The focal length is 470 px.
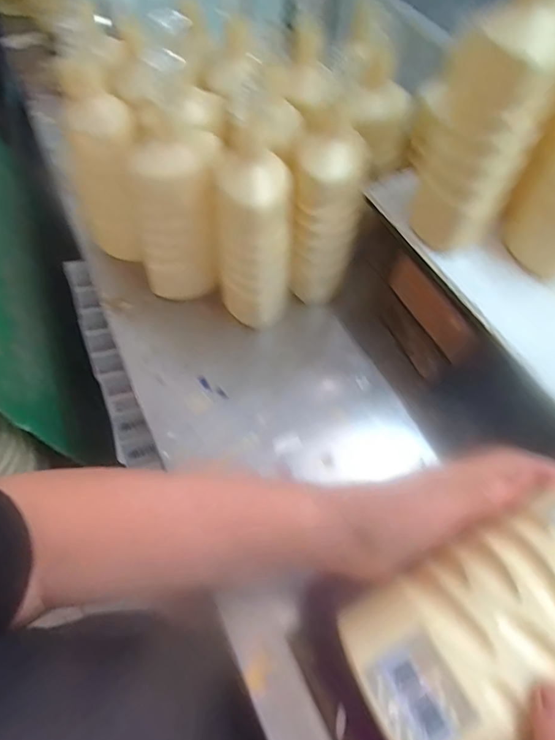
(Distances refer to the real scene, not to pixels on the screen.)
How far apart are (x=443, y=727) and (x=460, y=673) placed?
2.7 cm

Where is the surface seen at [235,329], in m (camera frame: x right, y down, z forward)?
(-0.050, -0.049, 0.551)

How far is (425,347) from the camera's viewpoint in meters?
0.480

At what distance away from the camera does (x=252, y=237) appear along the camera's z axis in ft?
1.442

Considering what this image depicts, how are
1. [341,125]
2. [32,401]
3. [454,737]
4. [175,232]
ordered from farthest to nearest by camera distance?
[32,401] > [175,232] > [341,125] > [454,737]

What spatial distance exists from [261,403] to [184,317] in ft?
0.491

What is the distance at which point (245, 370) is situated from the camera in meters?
0.521

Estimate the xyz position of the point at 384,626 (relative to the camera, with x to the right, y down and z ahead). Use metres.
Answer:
(0.062, 0.149, 0.287)

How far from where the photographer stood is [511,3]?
12.87 inches

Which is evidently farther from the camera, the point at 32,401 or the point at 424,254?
the point at 32,401

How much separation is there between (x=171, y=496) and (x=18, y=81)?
84.0 centimetres

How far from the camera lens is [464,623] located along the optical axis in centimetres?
27.4

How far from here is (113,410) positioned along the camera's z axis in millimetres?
651

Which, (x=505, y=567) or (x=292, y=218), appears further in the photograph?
(x=292, y=218)

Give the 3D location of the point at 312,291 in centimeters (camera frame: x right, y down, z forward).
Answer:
(3.9, -9.2, 54.1)

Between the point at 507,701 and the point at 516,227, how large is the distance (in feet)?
1.204

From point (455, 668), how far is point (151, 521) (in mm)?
191

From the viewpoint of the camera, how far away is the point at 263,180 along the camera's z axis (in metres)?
0.407

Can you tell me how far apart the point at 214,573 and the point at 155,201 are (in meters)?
0.348

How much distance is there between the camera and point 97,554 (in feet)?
0.973

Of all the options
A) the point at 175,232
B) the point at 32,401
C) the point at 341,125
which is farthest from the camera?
the point at 32,401

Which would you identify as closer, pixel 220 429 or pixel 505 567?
pixel 505 567

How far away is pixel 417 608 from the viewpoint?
28.5 centimetres
